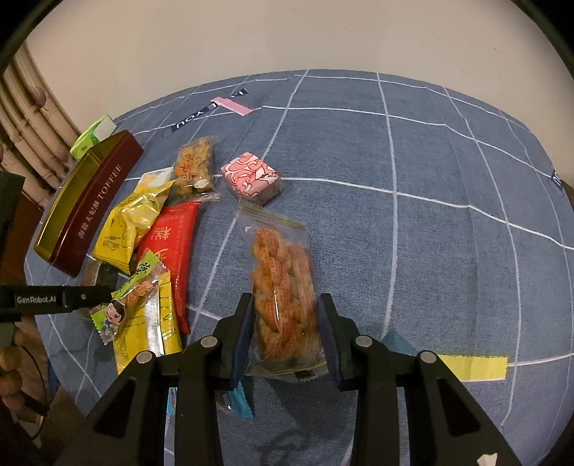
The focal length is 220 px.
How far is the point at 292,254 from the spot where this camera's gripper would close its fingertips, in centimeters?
3.2

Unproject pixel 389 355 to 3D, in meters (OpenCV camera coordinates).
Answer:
(0.037, 0.039, 0.065)

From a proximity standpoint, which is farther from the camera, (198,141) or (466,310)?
(198,141)

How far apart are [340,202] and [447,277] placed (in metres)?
0.099

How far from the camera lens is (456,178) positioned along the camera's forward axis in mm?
156

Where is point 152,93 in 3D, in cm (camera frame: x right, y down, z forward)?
(-36.2, -41.1, 41.5)

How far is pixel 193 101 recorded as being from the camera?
1.098 feet

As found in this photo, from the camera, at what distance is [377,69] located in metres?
0.270

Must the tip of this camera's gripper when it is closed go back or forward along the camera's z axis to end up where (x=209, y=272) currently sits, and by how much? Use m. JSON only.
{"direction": "forward", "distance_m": 0.029}

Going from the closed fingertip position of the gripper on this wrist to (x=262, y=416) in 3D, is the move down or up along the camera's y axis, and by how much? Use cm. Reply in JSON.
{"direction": "down", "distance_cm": 6.9}

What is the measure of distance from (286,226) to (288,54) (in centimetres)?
36.9

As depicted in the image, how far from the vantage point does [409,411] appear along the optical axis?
51 millimetres

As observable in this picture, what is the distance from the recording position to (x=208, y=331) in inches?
5.41

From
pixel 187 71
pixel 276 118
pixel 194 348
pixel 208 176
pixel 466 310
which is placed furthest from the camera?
pixel 187 71

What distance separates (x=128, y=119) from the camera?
0.426 meters

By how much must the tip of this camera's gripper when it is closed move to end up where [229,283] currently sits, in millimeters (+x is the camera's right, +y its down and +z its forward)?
(-41, -9, 22)

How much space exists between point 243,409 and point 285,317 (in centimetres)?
7.2

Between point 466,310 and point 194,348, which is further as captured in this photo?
point 466,310

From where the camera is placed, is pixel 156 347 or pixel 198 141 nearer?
pixel 156 347

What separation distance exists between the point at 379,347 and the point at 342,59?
1.378 feet

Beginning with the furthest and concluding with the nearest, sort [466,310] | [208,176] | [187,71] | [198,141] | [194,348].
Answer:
1. [187,71]
2. [198,141]
3. [208,176]
4. [466,310]
5. [194,348]

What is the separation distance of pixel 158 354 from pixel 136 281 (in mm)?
54

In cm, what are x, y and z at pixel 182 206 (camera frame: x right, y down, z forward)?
(-9.0, -3.2, 17.6)

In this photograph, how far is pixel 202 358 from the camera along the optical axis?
0.065m

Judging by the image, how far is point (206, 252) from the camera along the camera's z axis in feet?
0.549

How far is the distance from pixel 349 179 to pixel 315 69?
292 millimetres

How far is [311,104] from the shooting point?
0.241m
